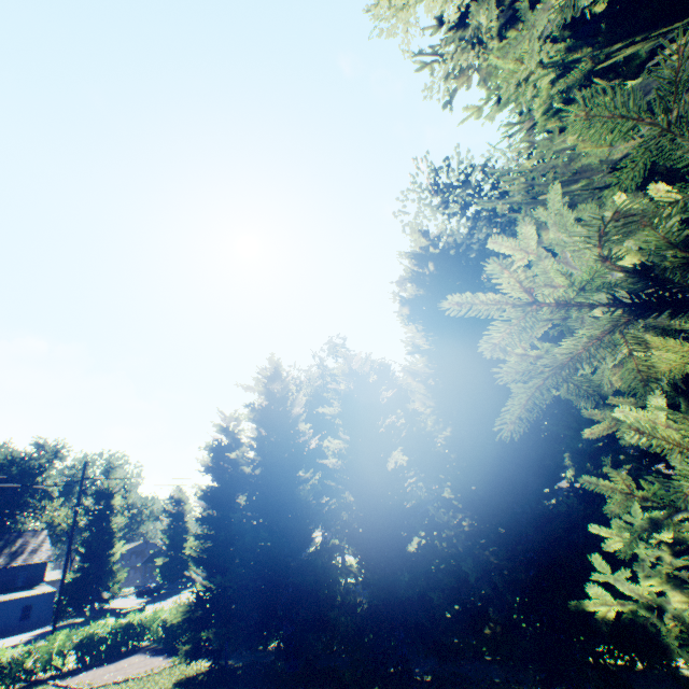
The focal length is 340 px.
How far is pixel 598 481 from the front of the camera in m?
4.82

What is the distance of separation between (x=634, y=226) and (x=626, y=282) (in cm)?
42

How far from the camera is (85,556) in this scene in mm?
42188

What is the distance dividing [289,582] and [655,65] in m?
18.8

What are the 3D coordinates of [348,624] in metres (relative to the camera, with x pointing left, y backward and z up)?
(-0.12, -10.99, -8.95)

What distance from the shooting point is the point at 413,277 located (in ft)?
46.6

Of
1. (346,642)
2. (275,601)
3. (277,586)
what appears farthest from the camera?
(277,586)

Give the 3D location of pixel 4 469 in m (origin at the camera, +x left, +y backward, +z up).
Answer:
(57.74, -58.56, -21.32)

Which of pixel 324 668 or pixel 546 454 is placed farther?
pixel 324 668

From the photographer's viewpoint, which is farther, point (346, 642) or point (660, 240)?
point (346, 642)

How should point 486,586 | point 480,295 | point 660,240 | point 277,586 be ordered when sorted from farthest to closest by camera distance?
1. point 277,586
2. point 486,586
3. point 480,295
4. point 660,240

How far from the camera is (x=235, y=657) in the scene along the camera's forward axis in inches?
680

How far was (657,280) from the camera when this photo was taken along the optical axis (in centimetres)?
242

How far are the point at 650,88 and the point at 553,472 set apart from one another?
30.7 feet

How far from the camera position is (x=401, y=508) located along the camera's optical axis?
1366cm

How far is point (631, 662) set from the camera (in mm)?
9812

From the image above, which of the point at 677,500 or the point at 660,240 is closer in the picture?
the point at 660,240

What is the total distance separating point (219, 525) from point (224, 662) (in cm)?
613

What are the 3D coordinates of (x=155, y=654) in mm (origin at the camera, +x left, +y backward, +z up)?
(11166, -20359, -18292)

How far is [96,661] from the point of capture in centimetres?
2064

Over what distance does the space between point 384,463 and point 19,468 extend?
71.6 metres

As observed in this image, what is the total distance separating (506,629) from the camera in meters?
10.4

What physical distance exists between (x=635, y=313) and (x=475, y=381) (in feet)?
29.8
